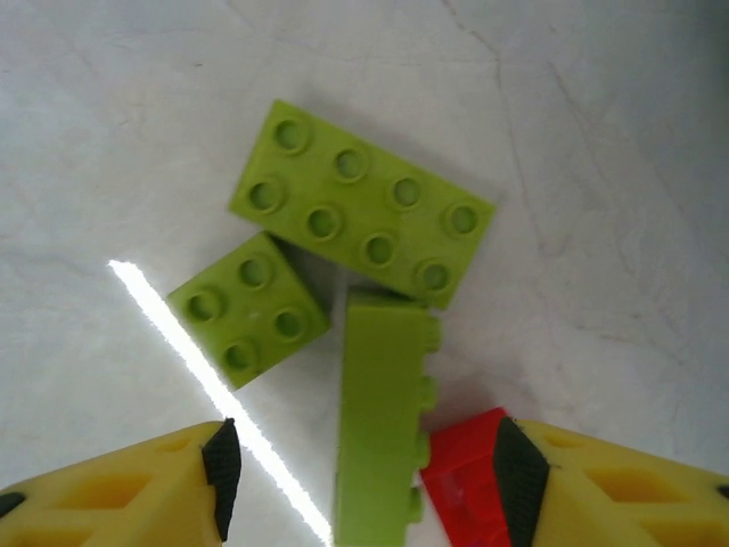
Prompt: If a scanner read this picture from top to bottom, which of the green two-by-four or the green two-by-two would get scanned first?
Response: the green two-by-four

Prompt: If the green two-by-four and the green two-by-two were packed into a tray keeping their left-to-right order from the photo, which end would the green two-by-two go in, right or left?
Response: left

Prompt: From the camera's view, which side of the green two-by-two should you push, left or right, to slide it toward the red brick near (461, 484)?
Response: left

